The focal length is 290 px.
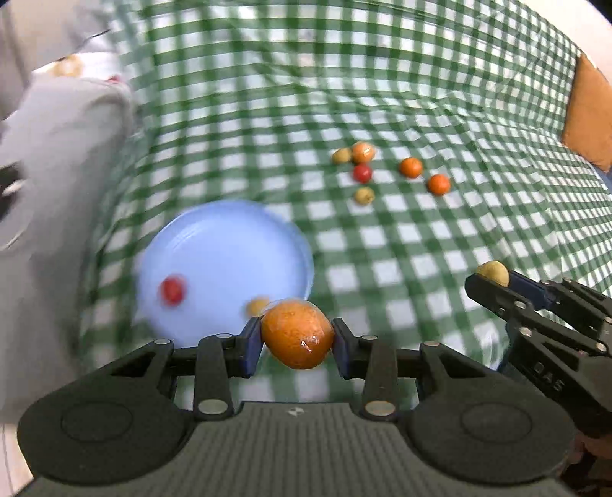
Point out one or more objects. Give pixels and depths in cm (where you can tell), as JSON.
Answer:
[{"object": "red tomato", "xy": [362, 173], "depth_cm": 42.3}, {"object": "orange-brown cushion", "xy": [589, 114]}, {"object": "light blue plate", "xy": [229, 244], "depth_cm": 34.4}, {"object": "small yellow fruit", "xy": [257, 306]}]

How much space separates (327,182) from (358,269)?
15.7 cm

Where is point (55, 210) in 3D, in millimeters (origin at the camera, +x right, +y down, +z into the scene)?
(-277, -51, 234)

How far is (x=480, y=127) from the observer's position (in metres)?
0.563

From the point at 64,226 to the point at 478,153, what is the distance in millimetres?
736

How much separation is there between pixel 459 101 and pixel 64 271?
34.79 inches

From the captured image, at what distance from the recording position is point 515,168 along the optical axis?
1.676 ft

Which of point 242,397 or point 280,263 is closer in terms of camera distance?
point 242,397

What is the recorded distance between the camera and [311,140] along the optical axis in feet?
1.565

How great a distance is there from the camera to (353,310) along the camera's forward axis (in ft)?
1.043

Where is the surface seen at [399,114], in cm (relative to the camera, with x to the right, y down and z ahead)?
(22.3, -30.7, 53.9)

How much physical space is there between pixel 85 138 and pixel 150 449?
425mm

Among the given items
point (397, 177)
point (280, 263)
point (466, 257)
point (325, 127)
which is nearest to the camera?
point (280, 263)

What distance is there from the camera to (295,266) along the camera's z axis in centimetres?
32.8

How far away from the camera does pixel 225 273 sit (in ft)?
1.067

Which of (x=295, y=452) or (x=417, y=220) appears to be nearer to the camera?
(x=295, y=452)

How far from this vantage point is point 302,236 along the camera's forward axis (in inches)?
14.60

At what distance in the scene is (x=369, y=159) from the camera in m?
0.443
